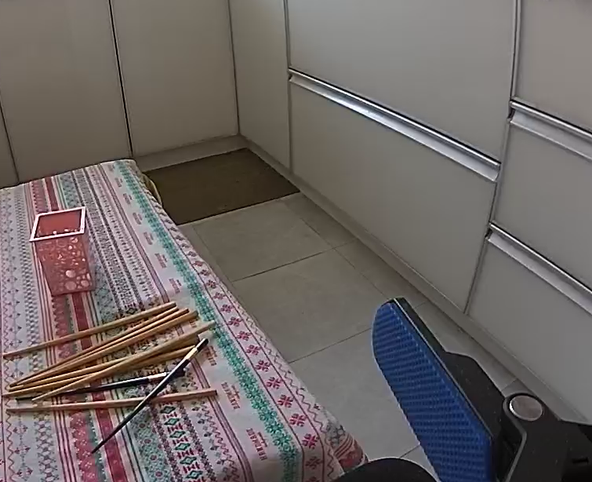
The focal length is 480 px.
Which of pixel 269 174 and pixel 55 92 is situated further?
pixel 269 174

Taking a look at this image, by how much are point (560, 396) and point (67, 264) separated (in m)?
0.824

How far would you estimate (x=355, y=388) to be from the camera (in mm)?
886

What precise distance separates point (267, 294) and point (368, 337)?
26.0 cm

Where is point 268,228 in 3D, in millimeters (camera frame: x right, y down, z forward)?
(-76, -36, 1341)

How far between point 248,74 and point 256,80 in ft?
0.186

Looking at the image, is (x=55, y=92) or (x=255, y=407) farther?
(x=55, y=92)

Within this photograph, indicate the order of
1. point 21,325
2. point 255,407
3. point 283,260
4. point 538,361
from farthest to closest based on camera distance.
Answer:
point 283,260, point 538,361, point 21,325, point 255,407

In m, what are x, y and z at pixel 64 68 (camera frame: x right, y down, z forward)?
(-0.688, -0.517, 1.272)

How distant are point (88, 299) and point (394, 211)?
2.213 ft

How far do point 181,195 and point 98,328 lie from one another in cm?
96.8

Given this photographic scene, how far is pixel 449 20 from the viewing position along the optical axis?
2.392 ft

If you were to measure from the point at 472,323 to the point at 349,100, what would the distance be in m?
0.557

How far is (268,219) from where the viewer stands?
1385 millimetres

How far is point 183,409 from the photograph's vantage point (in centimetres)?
47.7

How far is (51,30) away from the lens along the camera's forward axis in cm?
119.1

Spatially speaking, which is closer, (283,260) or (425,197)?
(425,197)

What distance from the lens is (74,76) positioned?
1302 millimetres

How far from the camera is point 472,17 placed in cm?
68.6

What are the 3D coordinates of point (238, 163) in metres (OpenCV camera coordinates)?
(-0.198, -0.269, 1.668)

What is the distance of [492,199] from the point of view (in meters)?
0.785

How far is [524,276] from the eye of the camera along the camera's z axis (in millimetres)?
760

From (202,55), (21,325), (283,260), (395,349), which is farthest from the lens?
(202,55)
